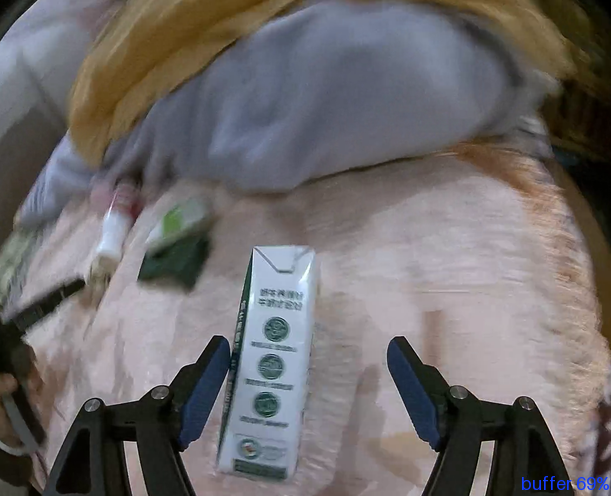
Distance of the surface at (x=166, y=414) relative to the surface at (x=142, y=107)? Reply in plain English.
approx 29.5 cm

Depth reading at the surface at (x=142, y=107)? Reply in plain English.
21.2 cm, roughly.

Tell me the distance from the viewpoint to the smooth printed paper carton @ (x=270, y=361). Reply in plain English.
About 9.9 cm.

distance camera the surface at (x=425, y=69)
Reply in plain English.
Close to 11.1 cm.

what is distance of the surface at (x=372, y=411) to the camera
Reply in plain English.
That's 11.3 cm.

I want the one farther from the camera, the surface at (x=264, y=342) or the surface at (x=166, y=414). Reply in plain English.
It's the surface at (x=264, y=342).

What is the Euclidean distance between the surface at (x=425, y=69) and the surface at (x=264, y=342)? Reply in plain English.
~17.0 cm

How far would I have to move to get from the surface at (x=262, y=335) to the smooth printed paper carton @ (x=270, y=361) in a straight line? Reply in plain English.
Looks like 1.2 cm.

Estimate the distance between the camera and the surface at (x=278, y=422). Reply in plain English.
The depth is 8.5 cm.

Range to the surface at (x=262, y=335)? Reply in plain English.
That's 10.4 cm.

